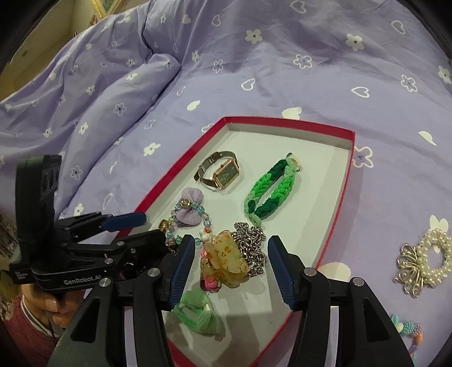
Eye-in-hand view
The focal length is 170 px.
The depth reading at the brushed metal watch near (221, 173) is 206 mm.
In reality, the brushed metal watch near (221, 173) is 60 mm wide.
